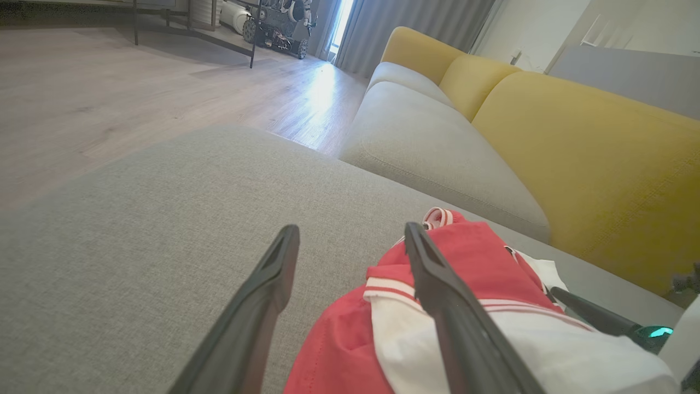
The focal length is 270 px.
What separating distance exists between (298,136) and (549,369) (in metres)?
1.363

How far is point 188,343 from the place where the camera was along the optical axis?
0.164 m

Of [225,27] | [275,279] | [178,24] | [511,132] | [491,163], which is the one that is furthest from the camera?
[225,27]

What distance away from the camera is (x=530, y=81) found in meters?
1.151

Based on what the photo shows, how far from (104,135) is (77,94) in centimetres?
33.4

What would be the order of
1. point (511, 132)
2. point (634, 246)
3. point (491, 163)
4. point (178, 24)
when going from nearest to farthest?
point (634, 246), point (491, 163), point (511, 132), point (178, 24)

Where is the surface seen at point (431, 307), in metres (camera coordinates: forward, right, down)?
(0.079, 0.024, 0.029)

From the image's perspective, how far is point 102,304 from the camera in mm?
164

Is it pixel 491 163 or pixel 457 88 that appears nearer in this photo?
pixel 491 163

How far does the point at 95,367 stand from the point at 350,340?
14.6cm

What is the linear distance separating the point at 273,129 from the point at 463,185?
3.230ft

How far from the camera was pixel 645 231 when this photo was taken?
0.551 meters

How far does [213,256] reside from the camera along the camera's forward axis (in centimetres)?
21.5

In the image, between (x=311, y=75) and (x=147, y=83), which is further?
(x=311, y=75)

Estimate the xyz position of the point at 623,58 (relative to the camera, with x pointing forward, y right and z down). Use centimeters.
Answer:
(104.7, 115.2, -63.4)

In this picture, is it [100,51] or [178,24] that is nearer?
[100,51]

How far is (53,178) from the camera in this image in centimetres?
65.8

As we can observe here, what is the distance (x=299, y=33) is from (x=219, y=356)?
3.514 m

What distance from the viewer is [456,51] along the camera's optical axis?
97.84 inches

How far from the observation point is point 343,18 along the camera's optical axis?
318.0 centimetres

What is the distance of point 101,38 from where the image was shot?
1481 mm

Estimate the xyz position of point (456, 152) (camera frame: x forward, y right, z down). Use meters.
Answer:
(0.740, 0.296, -0.158)

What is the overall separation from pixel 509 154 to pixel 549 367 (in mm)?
1111
